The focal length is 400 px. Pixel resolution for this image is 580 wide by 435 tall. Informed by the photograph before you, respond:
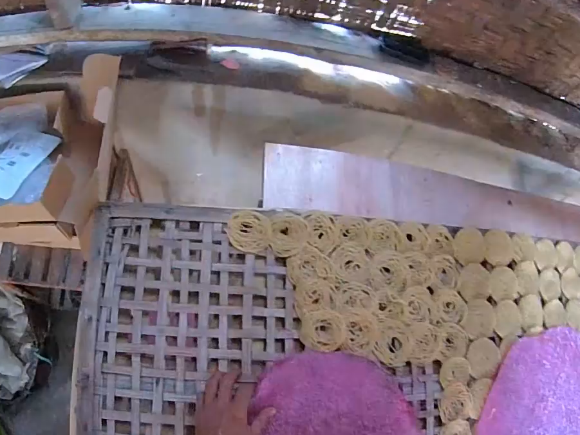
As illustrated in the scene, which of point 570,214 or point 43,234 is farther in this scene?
point 570,214

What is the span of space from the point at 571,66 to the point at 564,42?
0.07 meters

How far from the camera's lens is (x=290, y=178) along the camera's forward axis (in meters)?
0.74

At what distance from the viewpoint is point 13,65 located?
62.8 cm

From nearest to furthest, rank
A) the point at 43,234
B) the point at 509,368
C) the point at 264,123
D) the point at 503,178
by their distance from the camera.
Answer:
the point at 509,368
the point at 43,234
the point at 264,123
the point at 503,178

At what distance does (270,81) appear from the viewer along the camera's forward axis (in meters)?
0.75

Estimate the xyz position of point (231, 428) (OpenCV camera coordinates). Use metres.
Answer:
(-0.072, 0.266, 0.446)

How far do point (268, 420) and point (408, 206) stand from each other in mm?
490

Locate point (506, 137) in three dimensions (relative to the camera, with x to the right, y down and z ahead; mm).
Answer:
(543, -208, 871)

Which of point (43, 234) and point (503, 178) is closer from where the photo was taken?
point (43, 234)

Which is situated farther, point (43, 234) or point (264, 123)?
point (264, 123)

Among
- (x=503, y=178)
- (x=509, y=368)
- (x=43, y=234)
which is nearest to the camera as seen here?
(x=509, y=368)

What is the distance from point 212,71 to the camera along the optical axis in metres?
0.73

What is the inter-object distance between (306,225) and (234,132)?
33.0 cm

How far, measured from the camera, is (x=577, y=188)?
96.1cm

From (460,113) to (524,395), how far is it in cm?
63.1

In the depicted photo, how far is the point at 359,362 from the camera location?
59.3 centimetres

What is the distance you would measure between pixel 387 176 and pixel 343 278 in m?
0.26

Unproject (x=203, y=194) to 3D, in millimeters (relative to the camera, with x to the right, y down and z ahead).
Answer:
(-250, -67, 1130)

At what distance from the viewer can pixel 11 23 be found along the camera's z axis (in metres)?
0.56

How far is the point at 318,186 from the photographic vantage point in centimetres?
74.7

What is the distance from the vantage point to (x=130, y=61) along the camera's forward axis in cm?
69.1

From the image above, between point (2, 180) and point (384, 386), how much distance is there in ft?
2.65
